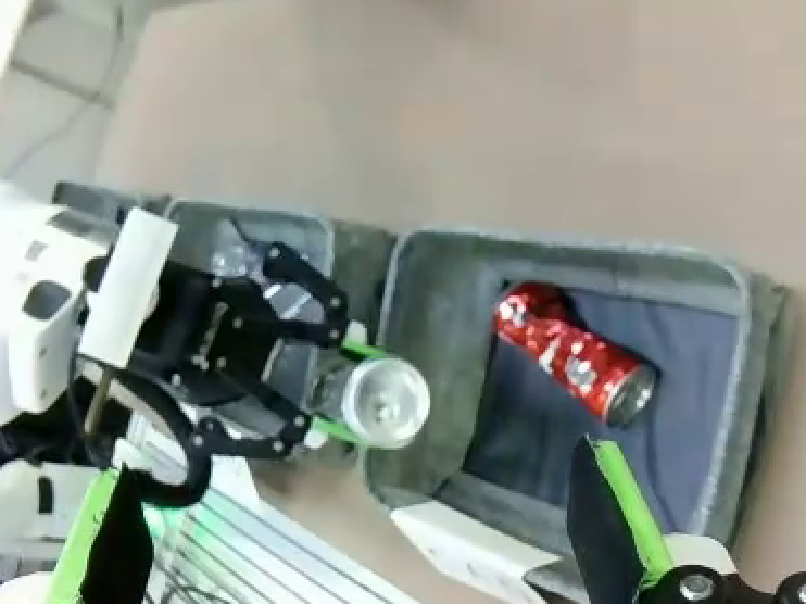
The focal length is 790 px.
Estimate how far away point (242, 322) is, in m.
0.46
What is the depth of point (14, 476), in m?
1.06
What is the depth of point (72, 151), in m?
2.18
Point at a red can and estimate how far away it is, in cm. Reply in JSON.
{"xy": [574, 357], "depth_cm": 54.0}
